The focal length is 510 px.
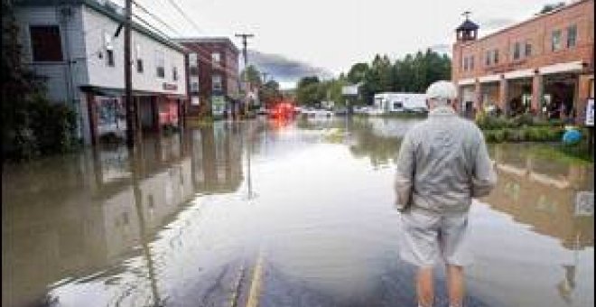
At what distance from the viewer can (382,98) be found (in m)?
77.6

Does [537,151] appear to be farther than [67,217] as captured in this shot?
Yes

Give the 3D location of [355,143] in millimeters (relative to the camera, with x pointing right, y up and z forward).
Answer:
(2661, 482, 23531)

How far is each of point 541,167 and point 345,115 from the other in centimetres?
6083

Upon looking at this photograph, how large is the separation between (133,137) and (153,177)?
28.1 feet

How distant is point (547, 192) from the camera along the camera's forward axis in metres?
10.6

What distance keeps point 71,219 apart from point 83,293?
3914mm

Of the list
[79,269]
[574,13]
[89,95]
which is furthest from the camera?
[574,13]

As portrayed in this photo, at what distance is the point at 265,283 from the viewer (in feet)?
17.7

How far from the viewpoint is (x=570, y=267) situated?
5.83 meters

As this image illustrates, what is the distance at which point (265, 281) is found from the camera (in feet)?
18.0

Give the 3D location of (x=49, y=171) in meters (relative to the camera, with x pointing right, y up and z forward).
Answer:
(-7.40, -0.52, 15.09)

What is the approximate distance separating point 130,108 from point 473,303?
1904cm

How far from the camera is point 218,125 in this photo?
41.7 meters

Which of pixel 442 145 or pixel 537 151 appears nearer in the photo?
pixel 442 145

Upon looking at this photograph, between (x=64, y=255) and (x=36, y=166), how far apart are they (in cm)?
1065

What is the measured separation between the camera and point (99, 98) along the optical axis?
24.3 metres

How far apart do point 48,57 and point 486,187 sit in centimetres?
2175

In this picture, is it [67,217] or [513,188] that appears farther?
[513,188]

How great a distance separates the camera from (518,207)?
944 cm

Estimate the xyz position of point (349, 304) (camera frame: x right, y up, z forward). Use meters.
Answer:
(0.48, -1.43, 4.81)

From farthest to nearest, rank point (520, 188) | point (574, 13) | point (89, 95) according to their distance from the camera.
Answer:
1. point (574, 13)
2. point (89, 95)
3. point (520, 188)

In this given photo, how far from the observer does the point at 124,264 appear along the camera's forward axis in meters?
6.33
